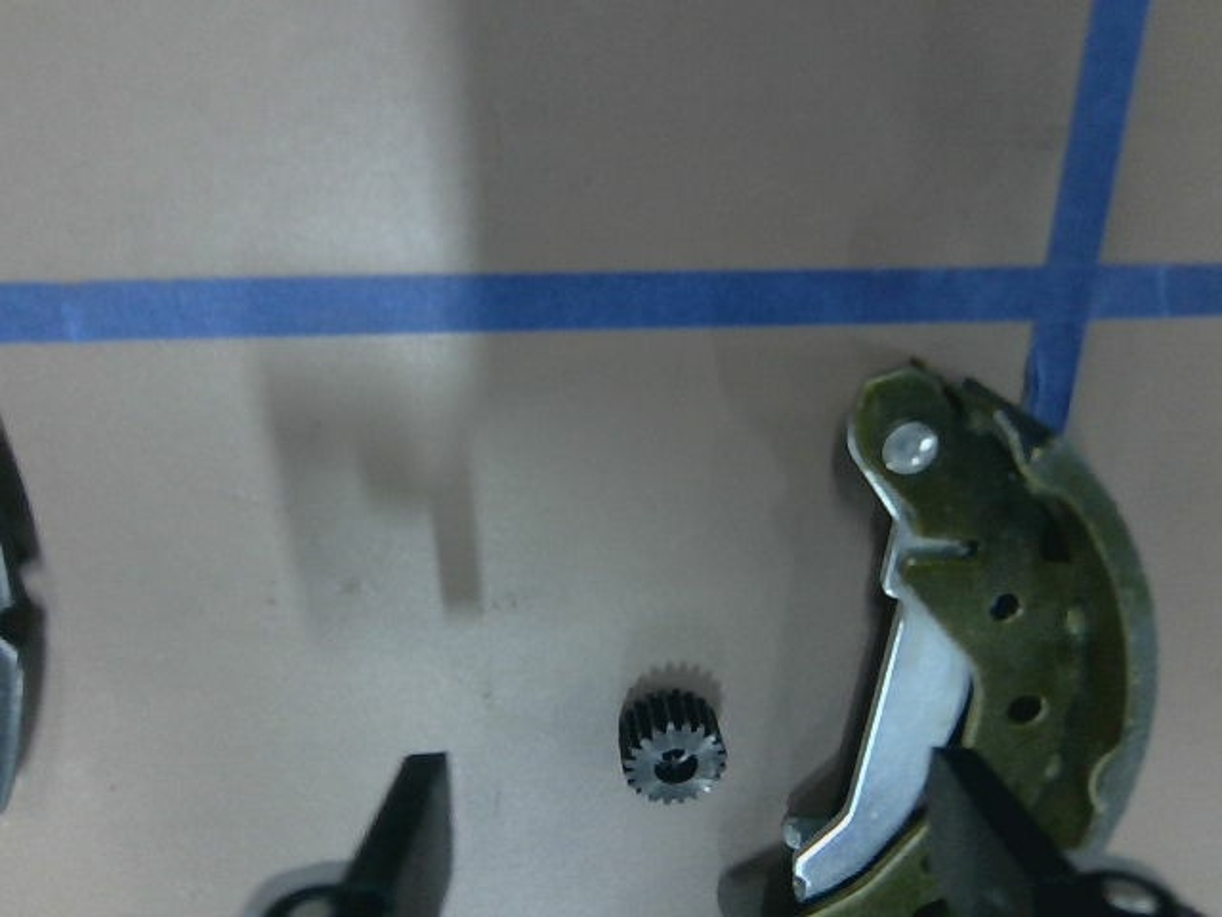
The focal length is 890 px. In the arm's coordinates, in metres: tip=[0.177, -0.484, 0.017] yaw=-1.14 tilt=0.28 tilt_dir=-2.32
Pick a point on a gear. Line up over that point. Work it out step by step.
Gear: pixel (673, 749)
Where the gripper would land: (666, 706)
Offset right in the image ≈ 0.002 m
Offset up in the image ≈ -0.011 m
Image right, in the arm's axes = (cos(yaw), sin(yaw)) = (cos(-1.14), sin(-1.14)) = (0.418, -0.909)
Image up, in the arm's axes = (-sin(yaw), cos(yaw)) = (0.909, 0.418)
Move = offset right × image right + offset up × image up = 0.002 × (0.418, -0.909) + (-0.011) × (0.909, 0.418) = (-0.009, -0.006) m
Target = tip + move = (0.177, -0.484) + (-0.009, -0.006) = (0.168, -0.490) m
Distance to move = √((-0.009)² + (-0.006)²) = 0.011 m
Lined up before the move (within 0.02 m)? 0.011 < 0.02, so yes
